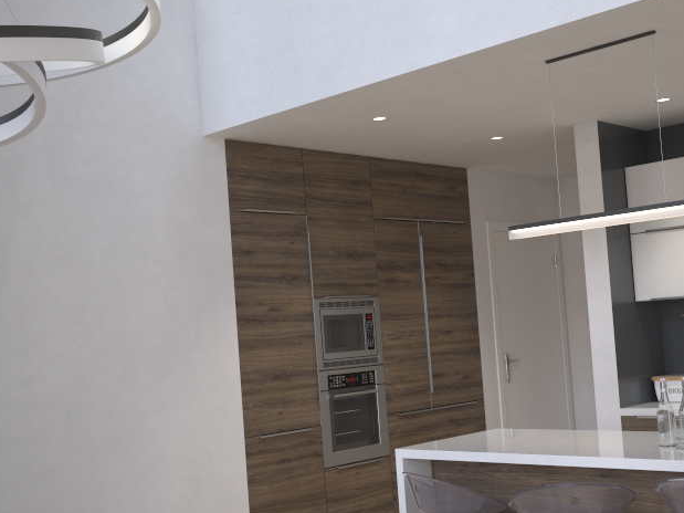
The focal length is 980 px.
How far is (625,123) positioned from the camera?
5.86m

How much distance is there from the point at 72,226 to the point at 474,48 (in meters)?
2.04

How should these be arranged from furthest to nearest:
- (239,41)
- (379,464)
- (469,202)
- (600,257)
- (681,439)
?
(469,202)
(379,464)
(600,257)
(239,41)
(681,439)

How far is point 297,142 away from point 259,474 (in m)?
1.90

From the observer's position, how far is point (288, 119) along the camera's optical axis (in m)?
5.09

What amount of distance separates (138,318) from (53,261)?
0.54 m

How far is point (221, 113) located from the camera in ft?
17.1

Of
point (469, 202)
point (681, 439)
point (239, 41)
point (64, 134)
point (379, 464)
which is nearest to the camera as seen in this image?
point (681, 439)

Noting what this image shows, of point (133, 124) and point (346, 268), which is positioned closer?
point (133, 124)

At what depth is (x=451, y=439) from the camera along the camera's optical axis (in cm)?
459

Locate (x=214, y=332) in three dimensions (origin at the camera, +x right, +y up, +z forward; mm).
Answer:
(-682, -406, 5221)

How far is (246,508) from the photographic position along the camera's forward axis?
5.25 metres

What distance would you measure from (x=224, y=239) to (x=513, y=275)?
278 cm

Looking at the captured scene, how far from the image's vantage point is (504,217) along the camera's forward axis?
7.35 meters

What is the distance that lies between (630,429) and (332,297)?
187 cm

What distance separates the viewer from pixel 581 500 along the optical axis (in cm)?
352

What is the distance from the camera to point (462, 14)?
4145 millimetres

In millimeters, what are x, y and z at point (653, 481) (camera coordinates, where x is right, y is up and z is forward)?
(1190, -860, 3746)

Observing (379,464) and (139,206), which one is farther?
(379,464)

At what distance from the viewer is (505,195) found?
7.39m

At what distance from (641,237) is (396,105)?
1.83 meters

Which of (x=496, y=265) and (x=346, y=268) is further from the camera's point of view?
(x=496, y=265)

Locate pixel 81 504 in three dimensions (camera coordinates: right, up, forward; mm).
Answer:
(-1226, -1166, 4522)
